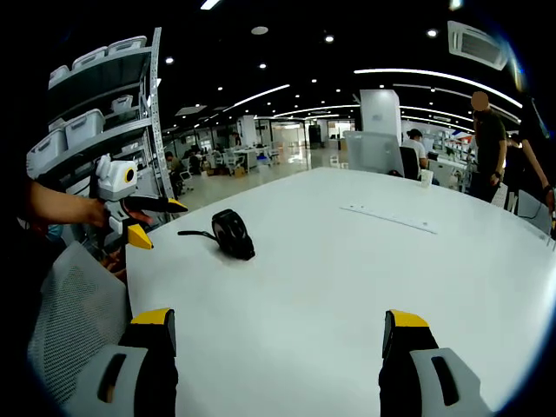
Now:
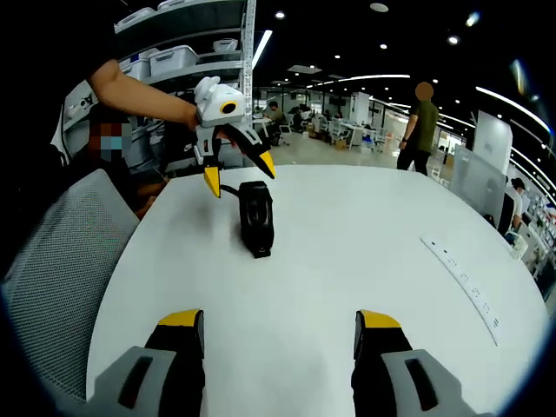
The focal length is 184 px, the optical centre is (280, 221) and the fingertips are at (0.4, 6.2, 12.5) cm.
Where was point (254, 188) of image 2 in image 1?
[222, 217]
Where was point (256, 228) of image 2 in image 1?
[239, 240]
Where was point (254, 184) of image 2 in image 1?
[221, 214]
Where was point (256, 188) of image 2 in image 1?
[223, 216]
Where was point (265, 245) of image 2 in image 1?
[251, 249]
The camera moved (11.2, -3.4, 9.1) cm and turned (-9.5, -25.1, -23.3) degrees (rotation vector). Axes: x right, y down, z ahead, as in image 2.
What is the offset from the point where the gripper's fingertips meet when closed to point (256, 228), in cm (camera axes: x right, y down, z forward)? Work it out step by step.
Same point in image 1: (239, 240)
Lens distortion: small
Corrected for the turn = (239, 240) rotated by (9.5, 25.1, 23.3) degrees = (321, 208)
Disparity in x = 321 - 256 = 65 px
Pixels from centre = 321 - 280 = 41 px
Depth = (focal length * move right - pixels from centre * move ahead) / disparity = (184 * 11.2 - 41 * 9.1) / 65 = (2060.8 - 373.1) / 65 = 1687.7 / 65 = 26.0 cm
Right of the camera = (x - centre x) * depth / focal length = (256 - 280) * 26.0 / 184 = -3.4 cm
Down from the camera = (y - centre y) * depth / focal length = (228 - 221) * 26.0 / 184 = 1.0 cm
Offset = (right, down, depth) - fingertips = (-3.4, 1.0, 26.0) - (0.4, 6.2, 12.5) = (-3.8, -5.2, 13.5) cm
Between the fingers? no
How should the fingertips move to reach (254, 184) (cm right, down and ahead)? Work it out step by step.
Same point in image 1: (221, 214)
Lens distortion: small
Corrected for the turn = (221, 214) rotated by (9.5, 25.1, 23.3) degrees = (315, 178)
Disparity in x = 315 - 254 = 61 px
Pixels from centre = 315 - 280 = 35 px
Depth = (focal length * move right - pixels from centre * move ahead) / disparity = (184 * 11.2 - 35 * 9.1) / 61 = (2060.8 - 318.5) / 61 = 1742.3 / 61 = 28.6 cm
Right of the camera: about -4.1 cm
Down from the camera: about -5.9 cm
Offset = (right, down, depth) - fingertips = (-4.1, -5.9, 28.6) - (0.4, 6.2, 12.5) = (-4.5, -12.1, 16.1) cm
Between the fingers? no
